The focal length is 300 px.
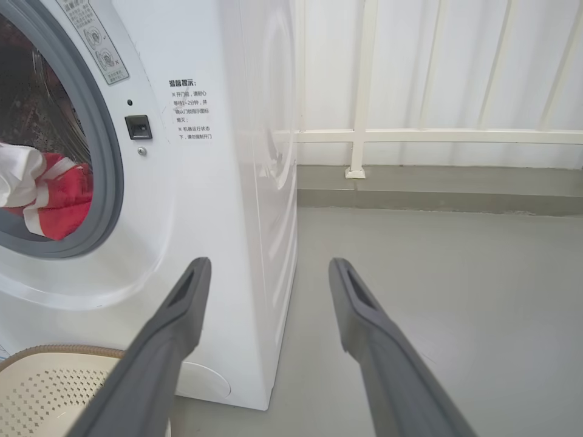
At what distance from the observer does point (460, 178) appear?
3.493 feet

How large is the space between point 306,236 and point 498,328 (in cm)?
48.0

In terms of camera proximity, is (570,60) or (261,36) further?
(570,60)

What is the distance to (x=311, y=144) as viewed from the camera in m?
1.125

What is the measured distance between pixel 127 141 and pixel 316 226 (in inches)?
28.33

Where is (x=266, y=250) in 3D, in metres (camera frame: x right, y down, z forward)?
(-0.031, 0.037, 0.358)

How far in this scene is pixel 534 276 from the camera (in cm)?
72.0

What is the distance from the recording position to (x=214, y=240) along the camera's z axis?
285mm

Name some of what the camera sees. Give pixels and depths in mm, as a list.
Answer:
- white railing [357,133]: 1012 mm

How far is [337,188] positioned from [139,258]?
0.784m

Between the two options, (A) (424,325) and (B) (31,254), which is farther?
(A) (424,325)

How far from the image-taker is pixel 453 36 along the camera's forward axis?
0.911 meters

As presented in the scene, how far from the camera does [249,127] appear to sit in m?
0.264

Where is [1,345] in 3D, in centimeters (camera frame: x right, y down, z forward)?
(-52.6, 23.4, 47.3)

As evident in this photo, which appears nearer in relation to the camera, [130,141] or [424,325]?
[130,141]

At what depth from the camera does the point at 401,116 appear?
104.0 centimetres

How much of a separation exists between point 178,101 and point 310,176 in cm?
89.7

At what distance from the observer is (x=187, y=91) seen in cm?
21.6
